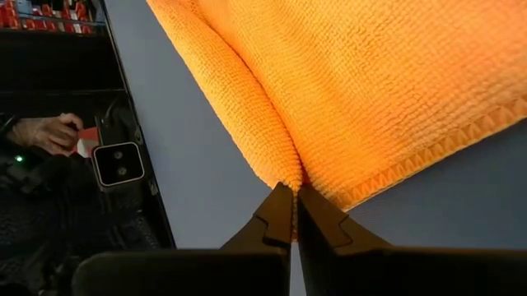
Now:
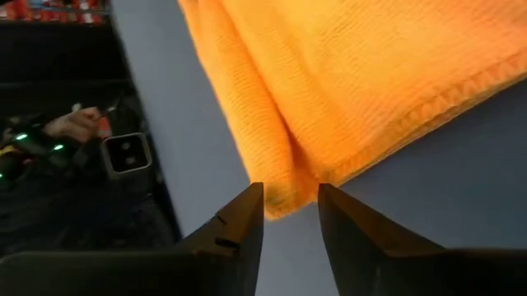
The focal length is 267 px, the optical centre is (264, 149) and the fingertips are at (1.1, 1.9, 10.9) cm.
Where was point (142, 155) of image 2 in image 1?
[136, 166]
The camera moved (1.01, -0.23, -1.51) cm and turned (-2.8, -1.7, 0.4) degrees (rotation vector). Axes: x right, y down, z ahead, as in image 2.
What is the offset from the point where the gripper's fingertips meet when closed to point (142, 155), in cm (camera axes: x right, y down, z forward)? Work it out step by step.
Match in image 1: (136, 166)
Lens distortion: small
Without the rotation = (136, 166) rotated by (2.8, 1.7, -0.4) degrees = (146, 154)
Shift in x = 146 - 142 = 4 px, too small to triangulate
Depth ≈ 32.6 cm
Right of the camera = (x - centre x) · depth / focal length = (142 - 264) · 32.6 / 267 = -14.9 cm
Down from the camera = (y - centre y) · depth / focal length = (155 - 149) · 32.6 / 267 = 0.7 cm
From the fingertips = (right, down, depth) - fingertips = (-14.9, 0.7, 32.6) - (1.1, 1.9, 10.9) = (-16.0, -1.2, 21.7) cm
Would the fingertips close on that exact spot? no
